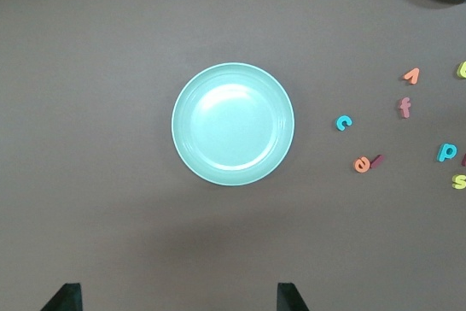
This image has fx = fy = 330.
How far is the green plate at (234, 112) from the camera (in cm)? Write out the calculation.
Actual span ≈ 19.6 cm
Edge pixels: (171, 124), (294, 124)
Apparent span = 294 − 171 = 123 px
Depth = focal length × actual span ÷ apparent span = 330 × 19.6 ÷ 123 = 52.6 cm
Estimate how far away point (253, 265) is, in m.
0.589
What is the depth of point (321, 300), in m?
0.597
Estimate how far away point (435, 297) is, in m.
0.596
